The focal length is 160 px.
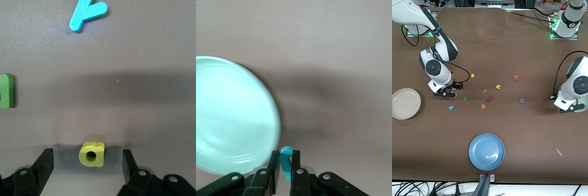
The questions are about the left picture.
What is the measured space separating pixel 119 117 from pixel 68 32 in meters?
0.09

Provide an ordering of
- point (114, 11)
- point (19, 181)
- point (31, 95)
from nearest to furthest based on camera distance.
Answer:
point (19, 181), point (114, 11), point (31, 95)

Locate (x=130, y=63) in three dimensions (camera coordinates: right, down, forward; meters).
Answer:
(0.028, -0.030, 0.137)

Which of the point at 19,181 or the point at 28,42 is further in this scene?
the point at 28,42

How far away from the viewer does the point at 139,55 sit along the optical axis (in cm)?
13.5

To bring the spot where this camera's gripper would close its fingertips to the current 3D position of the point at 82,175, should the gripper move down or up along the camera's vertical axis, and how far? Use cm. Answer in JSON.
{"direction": "down", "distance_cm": 2.3}

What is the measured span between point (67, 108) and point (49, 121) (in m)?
0.02

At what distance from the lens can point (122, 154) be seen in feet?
0.48

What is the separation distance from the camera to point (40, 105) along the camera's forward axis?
0.15 meters

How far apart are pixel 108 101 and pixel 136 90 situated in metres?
0.03

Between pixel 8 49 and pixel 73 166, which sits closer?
pixel 8 49

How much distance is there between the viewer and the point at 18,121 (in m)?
0.16

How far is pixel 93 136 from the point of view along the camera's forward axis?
0.515 feet

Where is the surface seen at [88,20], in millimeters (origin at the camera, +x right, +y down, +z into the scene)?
(-8, -64, 130)

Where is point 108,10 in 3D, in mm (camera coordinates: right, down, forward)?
(9, -71, 128)

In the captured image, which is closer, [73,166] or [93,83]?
[93,83]

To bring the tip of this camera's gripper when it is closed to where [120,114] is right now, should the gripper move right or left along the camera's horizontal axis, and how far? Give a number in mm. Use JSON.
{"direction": "right", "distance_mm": 31}

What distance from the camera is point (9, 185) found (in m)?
0.11

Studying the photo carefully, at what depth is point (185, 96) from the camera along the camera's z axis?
143mm

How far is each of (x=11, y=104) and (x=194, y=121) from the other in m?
0.17

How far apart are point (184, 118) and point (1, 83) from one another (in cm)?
17.1

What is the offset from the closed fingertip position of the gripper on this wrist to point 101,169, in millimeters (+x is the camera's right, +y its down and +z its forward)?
(13, 15, 3)

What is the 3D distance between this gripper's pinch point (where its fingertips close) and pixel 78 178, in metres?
0.03

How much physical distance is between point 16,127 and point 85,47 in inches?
4.10

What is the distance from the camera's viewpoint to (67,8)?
0.422 feet

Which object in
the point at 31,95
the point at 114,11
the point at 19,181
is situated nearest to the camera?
the point at 19,181

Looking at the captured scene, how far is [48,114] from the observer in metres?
0.15
